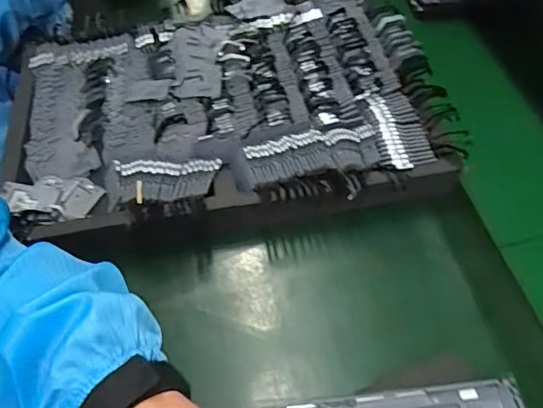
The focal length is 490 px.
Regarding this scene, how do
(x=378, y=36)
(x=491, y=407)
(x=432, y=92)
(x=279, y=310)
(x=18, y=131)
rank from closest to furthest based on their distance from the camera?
(x=491, y=407)
(x=279, y=310)
(x=432, y=92)
(x=378, y=36)
(x=18, y=131)

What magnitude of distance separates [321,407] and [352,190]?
0.566 ft

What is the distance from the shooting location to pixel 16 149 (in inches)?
28.88

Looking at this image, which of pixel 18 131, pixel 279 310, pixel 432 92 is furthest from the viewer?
pixel 18 131

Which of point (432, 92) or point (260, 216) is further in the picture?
point (432, 92)

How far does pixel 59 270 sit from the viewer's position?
32.5cm

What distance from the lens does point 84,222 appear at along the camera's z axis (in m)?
0.43

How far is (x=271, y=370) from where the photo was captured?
39.4 centimetres

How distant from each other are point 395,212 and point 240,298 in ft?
0.54

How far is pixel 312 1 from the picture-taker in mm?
583

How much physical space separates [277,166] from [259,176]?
1.9 cm

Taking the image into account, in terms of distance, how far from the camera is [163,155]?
464 millimetres

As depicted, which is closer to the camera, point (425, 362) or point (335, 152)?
point (425, 362)

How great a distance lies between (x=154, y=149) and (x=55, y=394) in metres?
0.26

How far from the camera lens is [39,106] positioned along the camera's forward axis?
495 millimetres

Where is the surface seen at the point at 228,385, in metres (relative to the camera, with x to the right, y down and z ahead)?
(-0.034, 0.140, 0.385)

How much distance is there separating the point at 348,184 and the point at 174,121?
0.603ft

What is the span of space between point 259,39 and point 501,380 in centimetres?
39.6

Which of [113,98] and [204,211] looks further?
[113,98]

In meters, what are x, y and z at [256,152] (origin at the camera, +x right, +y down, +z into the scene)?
(-0.014, -0.048, 0.453)

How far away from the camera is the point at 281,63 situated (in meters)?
0.52

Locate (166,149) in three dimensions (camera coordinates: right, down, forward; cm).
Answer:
(-10.3, -5.3, 46.8)

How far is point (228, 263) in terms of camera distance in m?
0.44
